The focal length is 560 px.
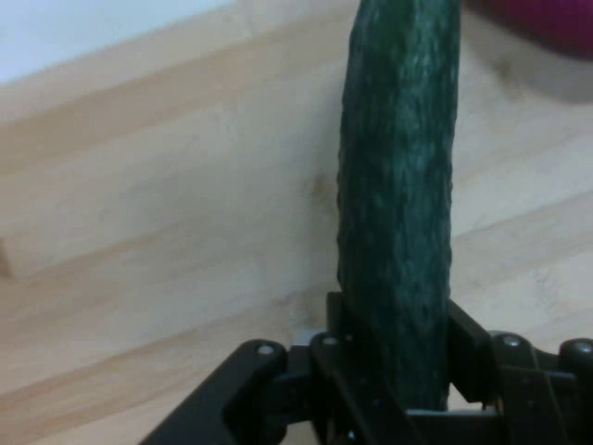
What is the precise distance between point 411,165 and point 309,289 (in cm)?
12.3

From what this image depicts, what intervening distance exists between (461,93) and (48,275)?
0.689ft

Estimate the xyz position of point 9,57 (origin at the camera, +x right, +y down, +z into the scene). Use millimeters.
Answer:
(-138, -79, 271)

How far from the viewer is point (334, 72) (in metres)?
0.27

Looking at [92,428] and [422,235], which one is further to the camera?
[92,428]

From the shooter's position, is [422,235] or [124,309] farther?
[124,309]

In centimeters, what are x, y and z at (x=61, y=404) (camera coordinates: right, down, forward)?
(-10.7, 8.3, 25.7)

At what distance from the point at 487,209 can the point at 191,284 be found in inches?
5.55

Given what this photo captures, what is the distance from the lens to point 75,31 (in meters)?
0.27

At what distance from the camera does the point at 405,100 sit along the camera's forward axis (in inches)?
5.84

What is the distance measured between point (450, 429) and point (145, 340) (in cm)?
18.1

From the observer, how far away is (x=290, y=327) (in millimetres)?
257

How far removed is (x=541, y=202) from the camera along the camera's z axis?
0.26 m

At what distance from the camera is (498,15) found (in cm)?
26.6

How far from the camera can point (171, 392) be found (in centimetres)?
25.6

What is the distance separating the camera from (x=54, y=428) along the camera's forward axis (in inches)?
10.08

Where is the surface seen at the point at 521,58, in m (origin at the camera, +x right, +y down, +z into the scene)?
(0.105, -0.076, 0.264)

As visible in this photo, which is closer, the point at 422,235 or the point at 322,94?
the point at 422,235

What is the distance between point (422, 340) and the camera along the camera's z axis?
0.15 metres

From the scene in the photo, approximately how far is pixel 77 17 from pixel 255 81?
9.2 centimetres

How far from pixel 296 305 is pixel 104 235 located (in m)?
0.10
